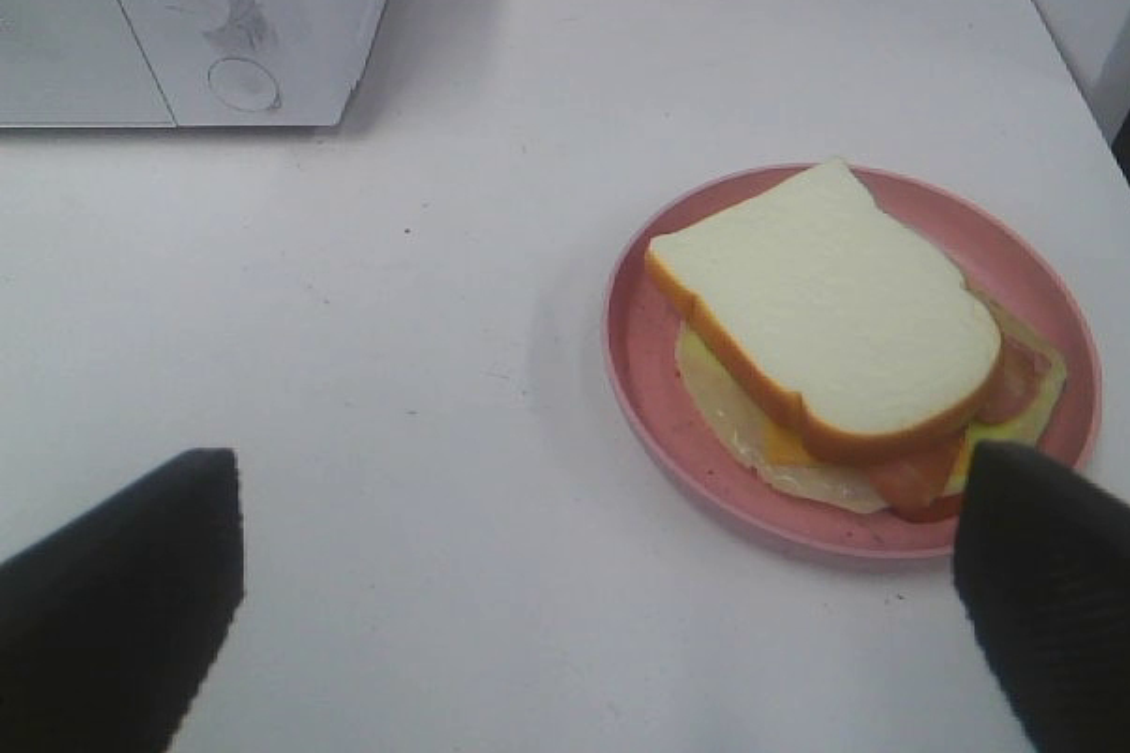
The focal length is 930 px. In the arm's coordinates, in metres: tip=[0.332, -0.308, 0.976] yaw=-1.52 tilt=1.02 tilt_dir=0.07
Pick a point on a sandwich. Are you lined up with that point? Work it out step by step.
Sandwich: pixel (823, 315)
Spot straight below the gripper: below the image
Offset right in the image ≈ 0.089 m
Offset up in the image ≈ 0.165 m
Image right, in the arm's axes = (cos(yaw), sin(yaw)) = (cos(-1.52), sin(-1.52)) = (0.051, -0.999)
Image up, in the arm's axes = (-sin(yaw), cos(yaw)) = (0.999, 0.051)
Move = offset right * image right + offset up * image up = 0.089 * (0.051, -0.999) + 0.165 * (0.999, 0.051) = (0.169, -0.080) m
Goal = tip + move = (0.332, -0.308) + (0.169, -0.080) = (0.501, -0.388) m
Length of the move = sqrt(0.169^2 + (-0.080)^2) = 0.187 m
Lined up (within 0.02 m)? 0.187 >= 0.02, so no
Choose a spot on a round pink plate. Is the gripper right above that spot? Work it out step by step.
Round pink plate: pixel (647, 390)
Spot straight below the gripper: below the image
Offset right in the image ≈ 0.020 m
Offset up in the image ≈ 0.160 m
Image right, in the arm's axes = (cos(yaw), sin(yaw)) = (cos(-1.52), sin(-1.52)) = (0.051, -0.999)
Image up, in the arm's axes = (-sin(yaw), cos(yaw)) = (0.999, 0.051)
Move = offset right * image right + offset up * image up = 0.020 * (0.051, -0.999) + 0.160 * (0.999, 0.051) = (0.161, -0.012) m
Goal = tip + move = (0.332, -0.308) + (0.161, -0.012) = (0.493, -0.320) m
Length of the move = sqrt(0.161^2 + (-0.012)^2) = 0.161 m
Lined up (within 0.02 m)? 0.161 >= 0.02, so no
